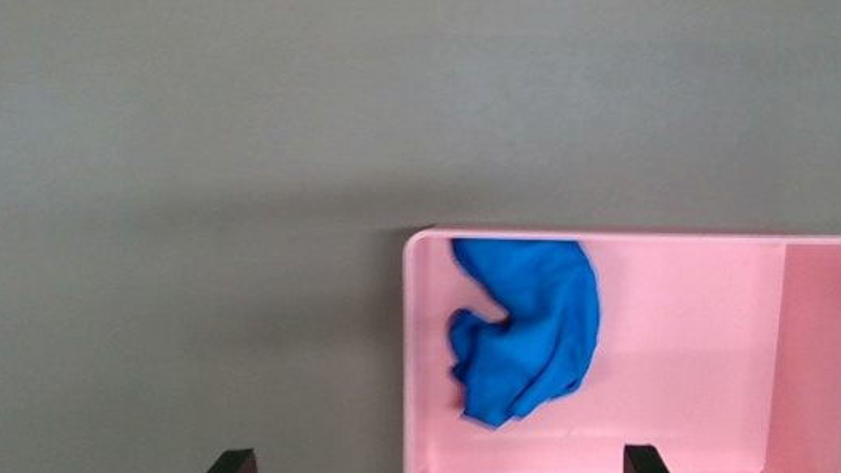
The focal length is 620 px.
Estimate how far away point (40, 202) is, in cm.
48.5
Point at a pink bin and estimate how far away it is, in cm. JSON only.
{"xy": [728, 365], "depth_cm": 52.7}
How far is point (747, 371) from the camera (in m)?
0.53
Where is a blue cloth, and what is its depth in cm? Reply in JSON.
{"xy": [530, 358], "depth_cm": 47.0}
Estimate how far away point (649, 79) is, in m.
0.49
